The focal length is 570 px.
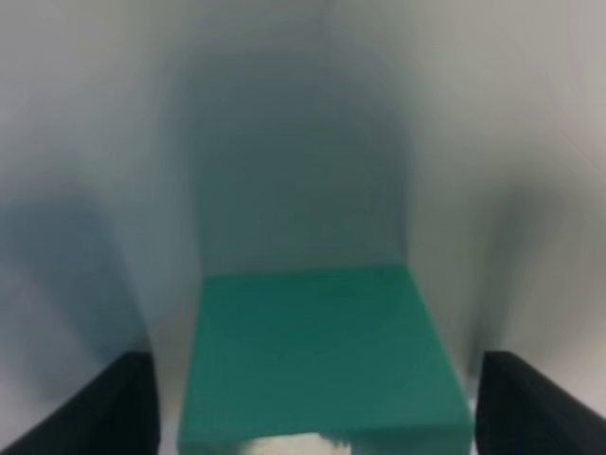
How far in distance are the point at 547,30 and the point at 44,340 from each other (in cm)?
10.7

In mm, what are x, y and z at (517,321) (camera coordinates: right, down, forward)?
(43, 19, 119)

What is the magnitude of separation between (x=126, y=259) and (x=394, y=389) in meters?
0.054

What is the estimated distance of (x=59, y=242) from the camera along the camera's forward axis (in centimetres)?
10.4

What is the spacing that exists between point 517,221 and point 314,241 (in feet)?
0.126

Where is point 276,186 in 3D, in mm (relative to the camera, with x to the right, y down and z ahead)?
(-6, -8, 103)

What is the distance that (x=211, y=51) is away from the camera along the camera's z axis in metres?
0.091

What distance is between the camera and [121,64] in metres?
0.091

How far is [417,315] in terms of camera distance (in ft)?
0.331

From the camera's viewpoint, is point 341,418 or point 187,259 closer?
point 341,418

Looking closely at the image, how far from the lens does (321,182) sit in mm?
104

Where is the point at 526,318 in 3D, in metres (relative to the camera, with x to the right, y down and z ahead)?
(0.045, 0.018, 0.119)

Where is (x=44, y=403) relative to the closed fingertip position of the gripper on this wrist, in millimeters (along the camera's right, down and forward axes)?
(-60, 7, 0)

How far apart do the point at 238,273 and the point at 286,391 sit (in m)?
0.032

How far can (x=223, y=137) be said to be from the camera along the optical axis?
98 mm

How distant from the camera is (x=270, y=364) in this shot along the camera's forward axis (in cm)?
8.9

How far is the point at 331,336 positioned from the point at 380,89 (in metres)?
0.042

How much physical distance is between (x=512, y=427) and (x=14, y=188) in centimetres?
9.7

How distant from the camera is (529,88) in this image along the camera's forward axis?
9.8 centimetres

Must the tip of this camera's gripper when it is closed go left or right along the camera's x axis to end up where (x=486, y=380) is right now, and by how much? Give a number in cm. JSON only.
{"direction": "right", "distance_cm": 3.3}

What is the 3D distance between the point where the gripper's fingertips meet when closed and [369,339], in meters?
0.032

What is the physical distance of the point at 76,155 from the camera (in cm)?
9.7
